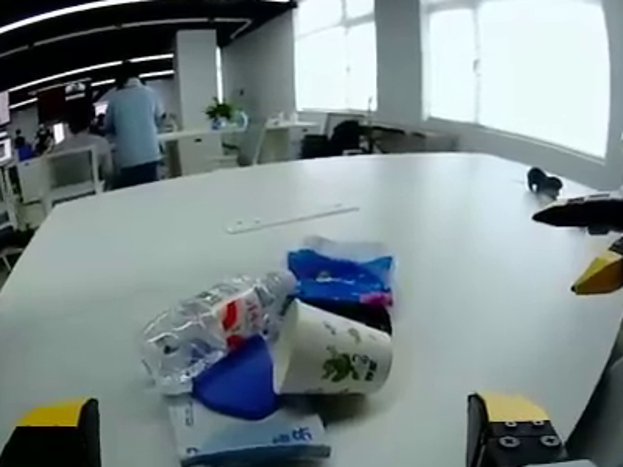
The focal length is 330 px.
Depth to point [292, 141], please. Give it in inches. 132.5
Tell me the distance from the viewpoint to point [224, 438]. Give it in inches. 7.8
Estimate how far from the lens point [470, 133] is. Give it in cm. 246.1
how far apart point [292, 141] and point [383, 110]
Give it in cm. 101.3
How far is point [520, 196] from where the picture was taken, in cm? 94.2
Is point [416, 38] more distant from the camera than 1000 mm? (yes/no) yes
